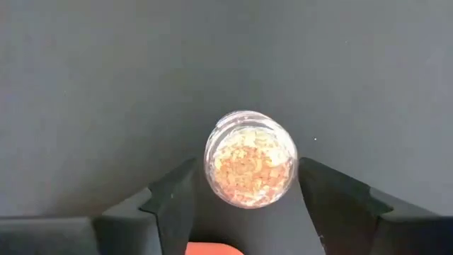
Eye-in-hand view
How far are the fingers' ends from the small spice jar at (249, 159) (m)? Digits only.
0.021

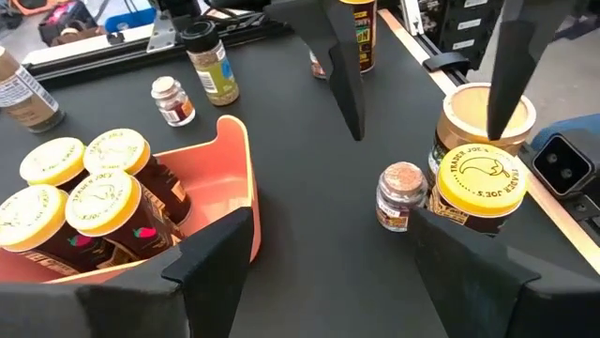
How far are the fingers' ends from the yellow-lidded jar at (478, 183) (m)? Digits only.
0.118

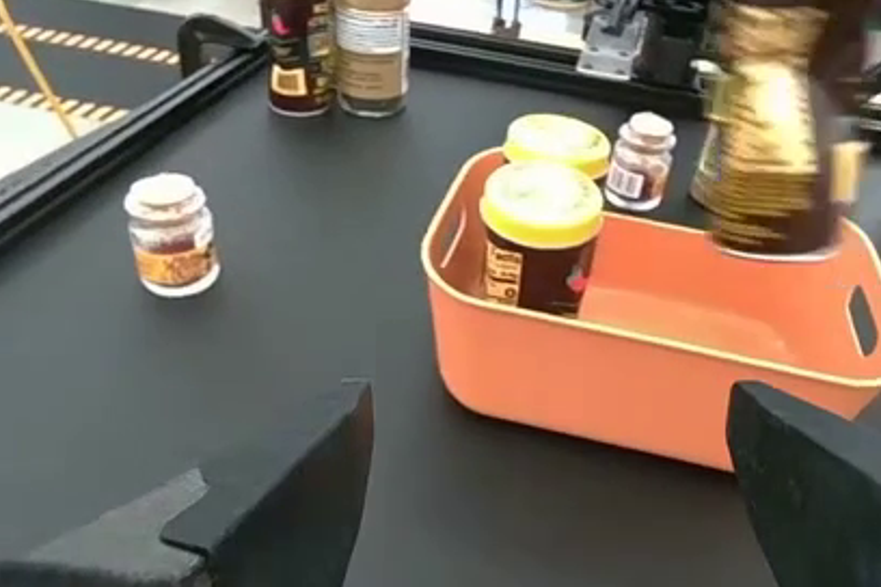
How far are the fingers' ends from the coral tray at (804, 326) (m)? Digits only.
0.306

